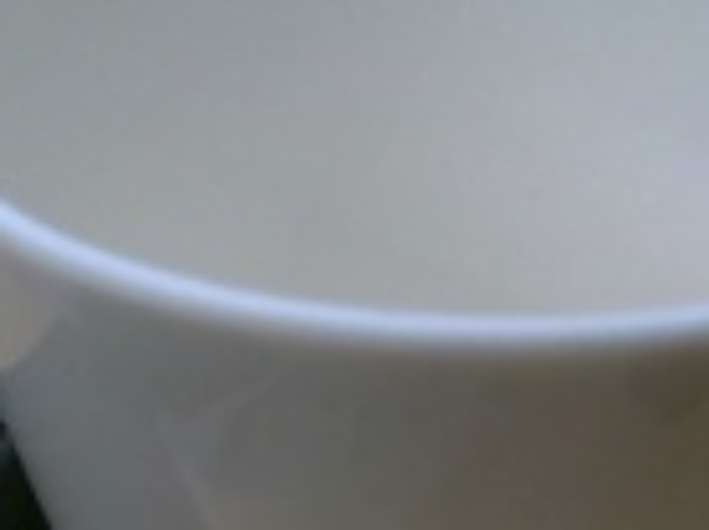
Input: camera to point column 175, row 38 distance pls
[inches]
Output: 3.7 inches
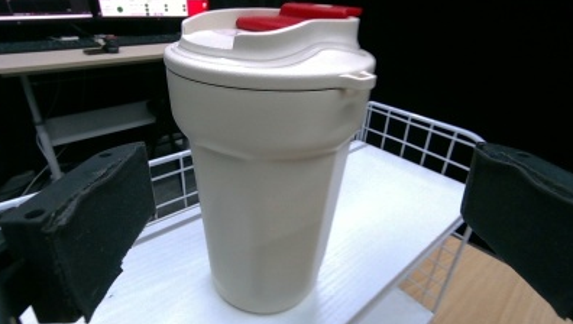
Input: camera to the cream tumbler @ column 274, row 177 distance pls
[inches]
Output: 5.0 inches
